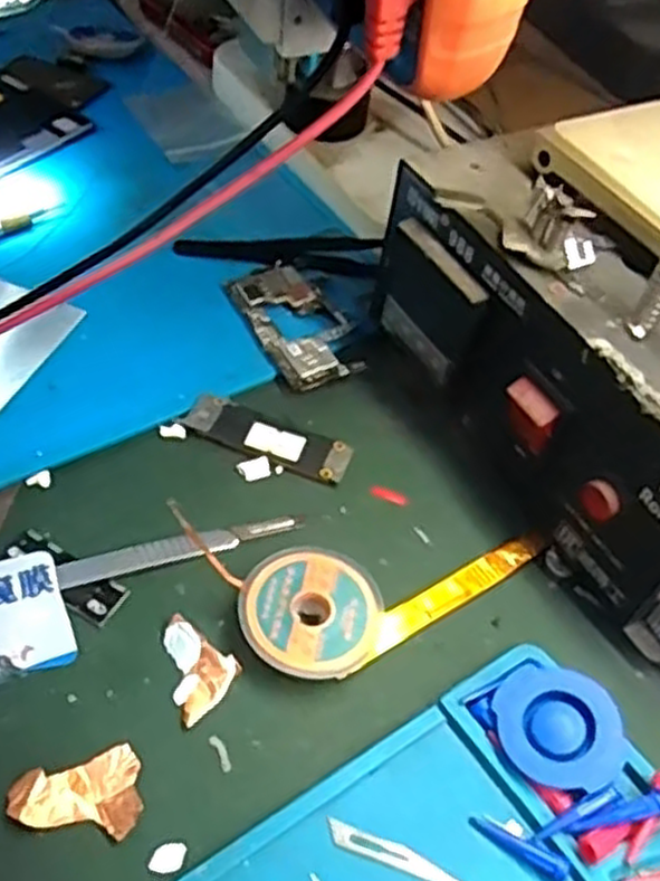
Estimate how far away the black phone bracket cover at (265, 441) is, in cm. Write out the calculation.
Endpoints: (188, 410), (347, 469)
Actual size ≈ 6.5 cm
Size in pixels = √((347 - 188)² + (469 - 410)²) = 170 px
Focal length ≈ 850 px
Distance = focal length · actual size / size in pixels = 850 · 6.5 / 170 = 32.5 cm
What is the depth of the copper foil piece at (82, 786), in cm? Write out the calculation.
Endpoints: (5, 810), (141, 770)
Actual size ≈ 4.0 cm
Size in pixels = √((141 - 5)² + (810 - 770)²) = 142 px
Distance = focal length · actual size / size in pixels = 850 · 4.0 / 142 = 23.9 cm
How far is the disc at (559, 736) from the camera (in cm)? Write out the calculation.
Endpoints: (495, 728), (624, 728)
Actual size ≈ 3.8 cm
Size in pixels = 624 - 495 = 129 px
Distance = focal length · actual size / size in pixels = 850 · 3.8 / 129 = 25.0 cm
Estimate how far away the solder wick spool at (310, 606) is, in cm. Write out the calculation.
Endpoints: (237, 611), (383, 611)
Actual size ≈ 4.8 cm
Size in pixels = 383 - 237 = 146 px
Distance = focal length · actual size / size in pixels = 850 · 4.8 / 146 = 27.9 cm
